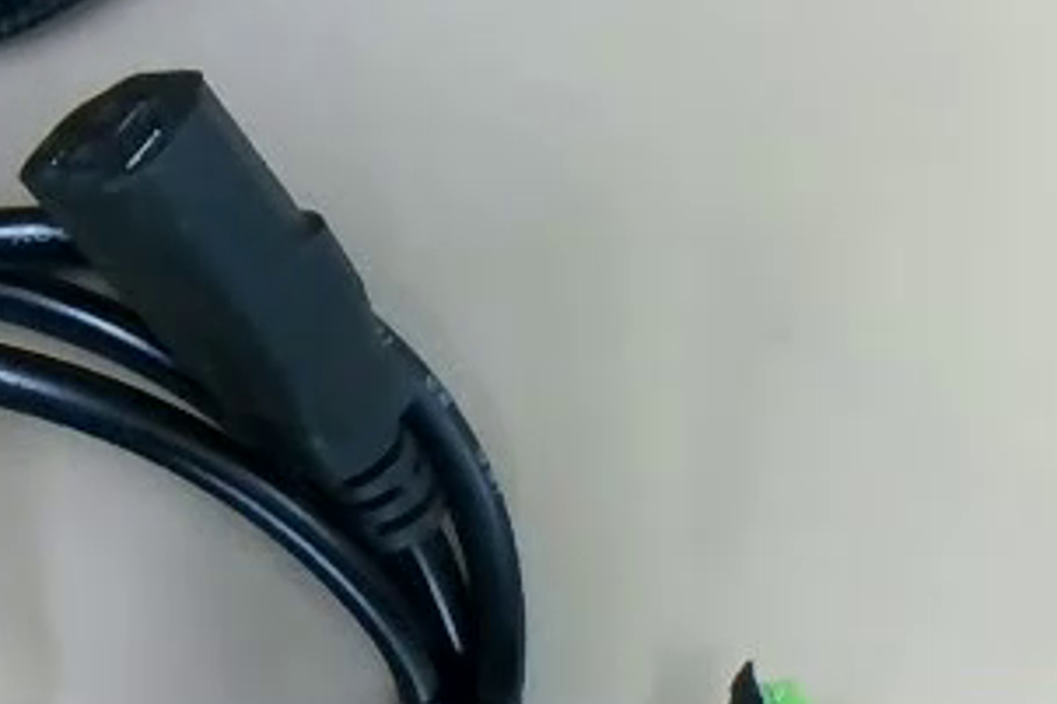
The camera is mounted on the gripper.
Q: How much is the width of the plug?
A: 0.020 metres
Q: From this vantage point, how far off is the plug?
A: 0.121 metres
